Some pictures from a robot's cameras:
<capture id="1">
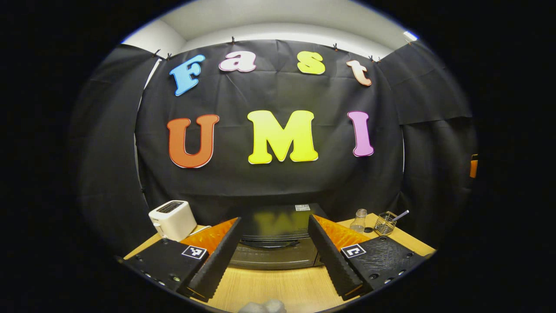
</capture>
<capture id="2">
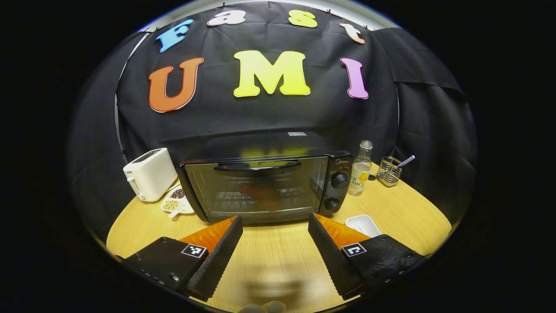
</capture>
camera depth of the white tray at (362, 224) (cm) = 23
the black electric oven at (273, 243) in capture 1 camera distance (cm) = 24
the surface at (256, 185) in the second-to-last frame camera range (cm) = 61
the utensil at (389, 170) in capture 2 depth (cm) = 39
